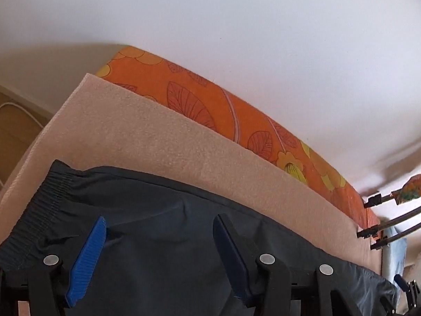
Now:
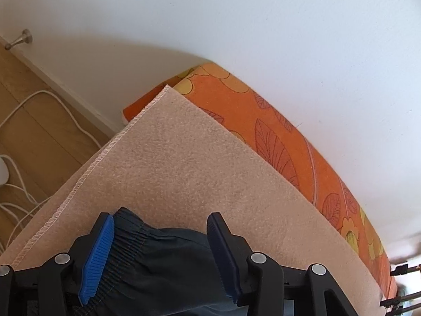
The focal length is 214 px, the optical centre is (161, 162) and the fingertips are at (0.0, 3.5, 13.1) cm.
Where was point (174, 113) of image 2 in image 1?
[93, 92]
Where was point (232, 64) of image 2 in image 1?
[144, 43]
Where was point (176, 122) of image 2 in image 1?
[95, 98]
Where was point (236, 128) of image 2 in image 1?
[148, 92]
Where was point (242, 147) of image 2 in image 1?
[152, 105]
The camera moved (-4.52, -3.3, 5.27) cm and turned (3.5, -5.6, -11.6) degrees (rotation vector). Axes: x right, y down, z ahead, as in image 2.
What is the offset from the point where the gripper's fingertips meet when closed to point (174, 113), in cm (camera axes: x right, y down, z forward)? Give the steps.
Match in image 1: (93, 92)
Lens distortion: too large to triangulate
Depth ≈ 16.4 cm
Right of the camera = (x − centre x) × depth / focal length = (174 − 161) × 16.4 / 214 = 1.0 cm
Down from the camera = (y − centre y) × depth / focal length = (113 − 162) × 16.4 / 214 = -3.8 cm
Offset = (right, down, depth) − fingertips = (1.0, -3.8, 16.4) − (0.0, 3.5, 13.1) = (1.0, -7.3, 3.3) cm
Between the fingers? no
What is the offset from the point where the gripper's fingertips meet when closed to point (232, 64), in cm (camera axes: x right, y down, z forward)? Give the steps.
Match in image 1: (144, 43)
Lens distortion: too large to triangulate
Depth ≈ 21.3 cm
Right of the camera ≈ 8.0 cm
Down from the camera ≈ -11.1 cm
Offset = (right, down, depth) − fingertips = (8.0, -11.1, 21.3) − (0.0, 3.5, 13.1) = (8.0, -14.6, 8.2) cm
Between the fingers? no
